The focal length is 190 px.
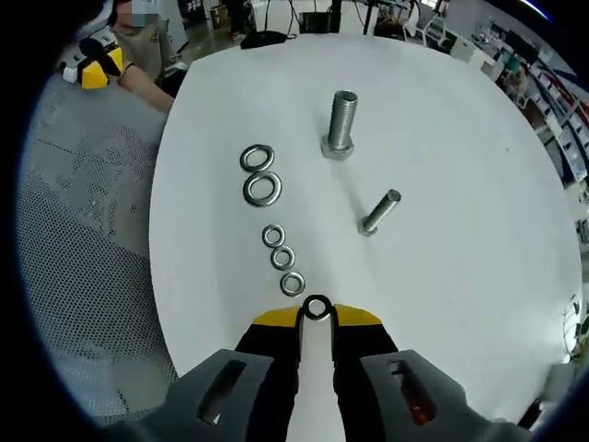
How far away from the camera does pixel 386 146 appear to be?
0.191m

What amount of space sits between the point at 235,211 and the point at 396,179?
156 mm

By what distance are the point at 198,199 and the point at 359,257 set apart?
158 millimetres

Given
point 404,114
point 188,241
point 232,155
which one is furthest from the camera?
point 404,114

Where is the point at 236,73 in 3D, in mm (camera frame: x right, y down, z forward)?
(-129, -264, 257)

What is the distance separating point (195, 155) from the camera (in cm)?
18.8

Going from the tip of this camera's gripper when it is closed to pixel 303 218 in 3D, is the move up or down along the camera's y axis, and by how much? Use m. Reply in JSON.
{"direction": "up", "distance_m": 0.057}

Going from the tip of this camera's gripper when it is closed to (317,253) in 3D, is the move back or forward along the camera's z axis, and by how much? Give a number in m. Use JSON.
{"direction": "forward", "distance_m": 0.025}

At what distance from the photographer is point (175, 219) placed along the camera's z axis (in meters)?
0.161

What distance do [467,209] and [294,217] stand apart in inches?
7.62

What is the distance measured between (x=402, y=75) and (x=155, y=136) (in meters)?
0.445

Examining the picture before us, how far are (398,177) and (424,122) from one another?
125 millimetres

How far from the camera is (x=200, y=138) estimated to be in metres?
0.198

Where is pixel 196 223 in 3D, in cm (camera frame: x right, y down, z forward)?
(-10.5, 0.2, 16.0)

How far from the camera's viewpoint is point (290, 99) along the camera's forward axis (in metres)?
0.219

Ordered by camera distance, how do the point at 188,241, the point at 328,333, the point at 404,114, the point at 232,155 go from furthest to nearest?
the point at 404,114 > the point at 232,155 > the point at 188,241 > the point at 328,333

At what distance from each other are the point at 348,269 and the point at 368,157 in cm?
11.2

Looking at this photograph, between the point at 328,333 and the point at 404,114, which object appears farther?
the point at 404,114

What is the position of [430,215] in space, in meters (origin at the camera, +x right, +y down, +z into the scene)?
(0.118, -0.005, 0.164)

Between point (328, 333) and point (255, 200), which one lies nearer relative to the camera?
point (328, 333)

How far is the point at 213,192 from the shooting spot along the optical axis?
0.171 metres

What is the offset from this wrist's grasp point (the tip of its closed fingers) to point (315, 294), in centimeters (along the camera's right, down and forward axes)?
(-0.7, 0.0, 1.3)

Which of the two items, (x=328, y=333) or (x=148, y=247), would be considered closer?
(x=328, y=333)

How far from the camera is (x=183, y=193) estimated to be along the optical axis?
17.1cm

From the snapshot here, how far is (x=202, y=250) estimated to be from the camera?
0.152m

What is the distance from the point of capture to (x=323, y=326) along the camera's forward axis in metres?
0.133

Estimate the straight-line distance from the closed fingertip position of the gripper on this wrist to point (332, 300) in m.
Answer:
0.015
